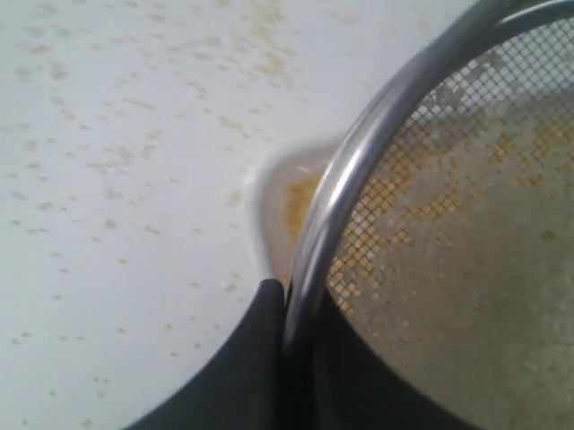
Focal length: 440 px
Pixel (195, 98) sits 17.6 cm from the camera.
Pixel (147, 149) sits 17.6 cm from the camera.
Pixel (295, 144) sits 17.6 cm from the camera.
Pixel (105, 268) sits 17.7 cm from the camera.
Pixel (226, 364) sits 7.7 cm from the camera.
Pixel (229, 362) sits 7.8 cm from the camera.
